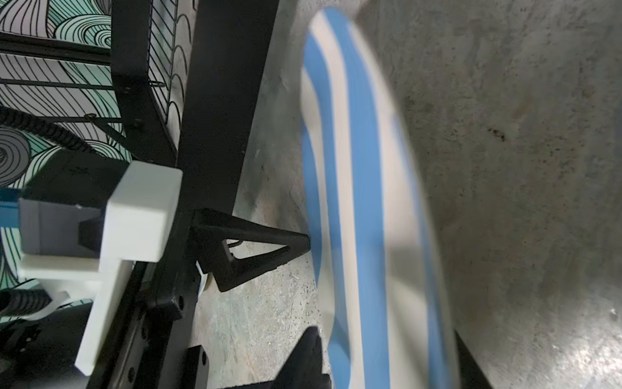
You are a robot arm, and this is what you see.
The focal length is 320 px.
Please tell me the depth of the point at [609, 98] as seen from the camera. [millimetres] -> 88
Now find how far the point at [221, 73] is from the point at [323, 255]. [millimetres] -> 136
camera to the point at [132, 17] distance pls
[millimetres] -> 534
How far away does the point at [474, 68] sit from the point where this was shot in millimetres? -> 128
